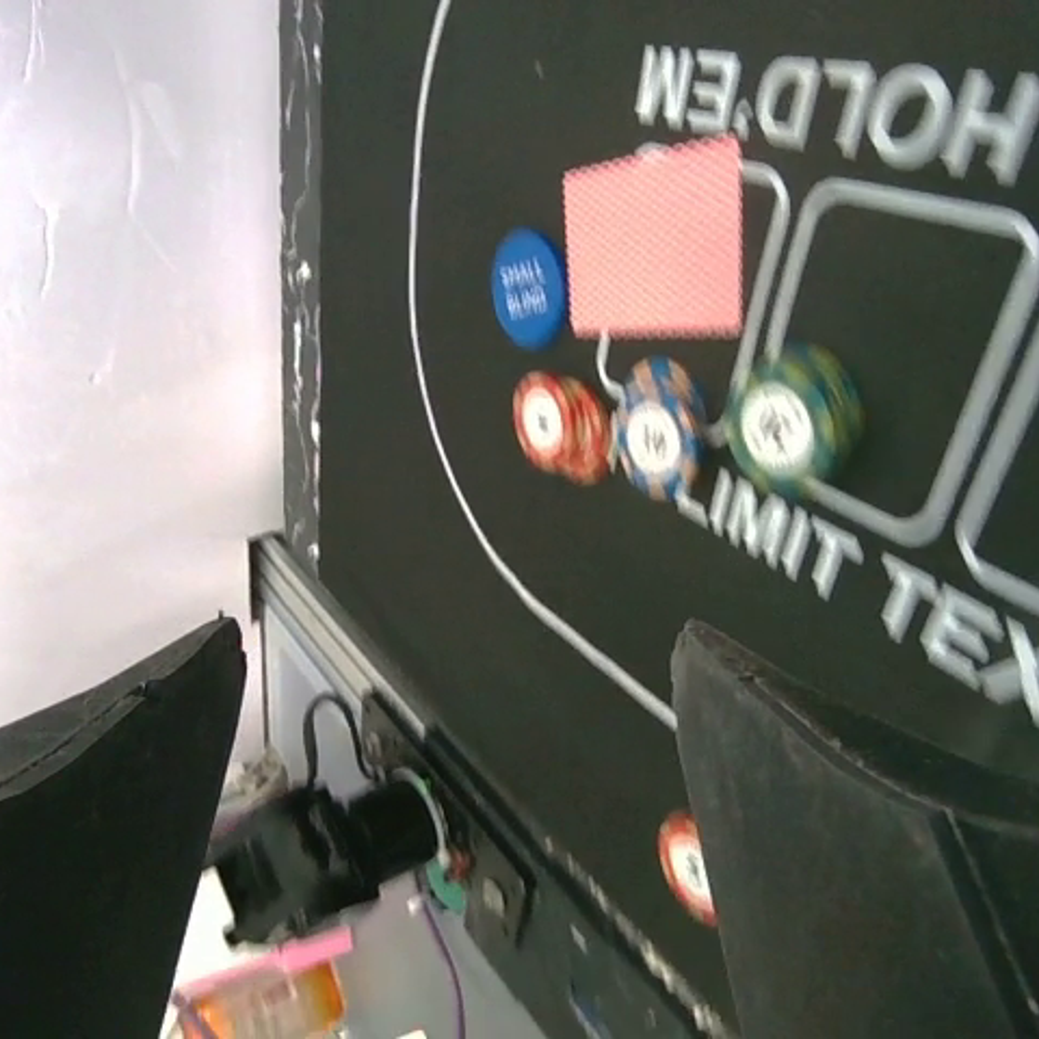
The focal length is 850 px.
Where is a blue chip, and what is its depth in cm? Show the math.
Location: (527, 275)
Edge pixels: (529, 230), (529, 349)
Size in pixels = 349 - 230 = 119 px
Actual size ≈ 5.1 cm
Distance from the camera = focal length * actual size / size in pixels = 850 * 5.1 / 119 = 36.4 cm
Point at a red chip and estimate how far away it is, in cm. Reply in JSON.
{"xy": [680, 843], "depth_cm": 35.0}
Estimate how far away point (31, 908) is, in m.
0.08
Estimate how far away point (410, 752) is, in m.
0.59
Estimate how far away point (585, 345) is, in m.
0.36
